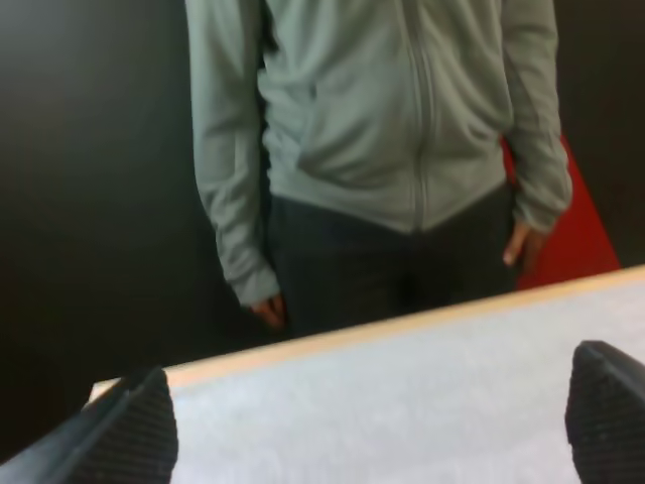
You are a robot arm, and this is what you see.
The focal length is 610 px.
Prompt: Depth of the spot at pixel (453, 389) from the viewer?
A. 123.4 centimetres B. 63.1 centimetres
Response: B

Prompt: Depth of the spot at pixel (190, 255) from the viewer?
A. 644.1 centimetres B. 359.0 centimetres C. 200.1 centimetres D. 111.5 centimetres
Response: D

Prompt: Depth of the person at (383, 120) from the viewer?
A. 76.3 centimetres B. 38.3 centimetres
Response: A

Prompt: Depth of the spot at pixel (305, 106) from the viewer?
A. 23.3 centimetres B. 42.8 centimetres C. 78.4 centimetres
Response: C

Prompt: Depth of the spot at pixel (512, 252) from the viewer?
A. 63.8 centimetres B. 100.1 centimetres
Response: B

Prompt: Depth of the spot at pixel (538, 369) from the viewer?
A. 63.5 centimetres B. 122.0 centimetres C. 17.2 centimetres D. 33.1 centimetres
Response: A

